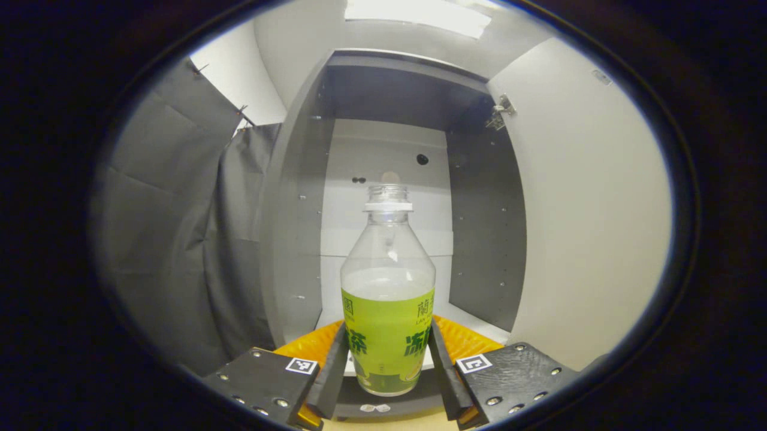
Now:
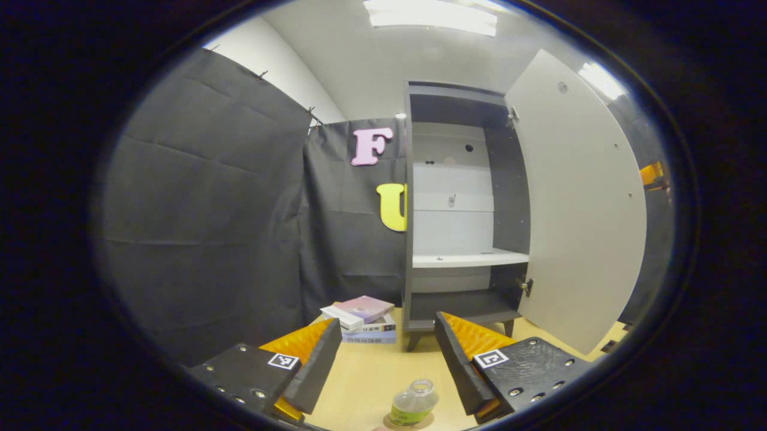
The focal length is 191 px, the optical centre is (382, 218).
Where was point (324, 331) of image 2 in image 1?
on the gripper
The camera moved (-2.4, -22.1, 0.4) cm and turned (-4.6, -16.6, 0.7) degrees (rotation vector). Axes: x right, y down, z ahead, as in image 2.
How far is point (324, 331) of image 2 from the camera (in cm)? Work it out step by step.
Same point in image 1: it moves with the camera, so can't triangulate
Depth ≈ 12.0 cm
